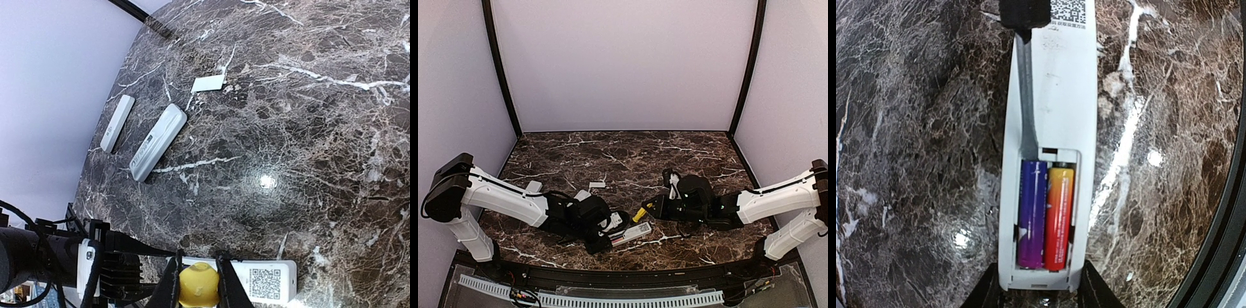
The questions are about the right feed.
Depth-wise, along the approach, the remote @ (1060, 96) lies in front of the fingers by 2.0 centimeters.
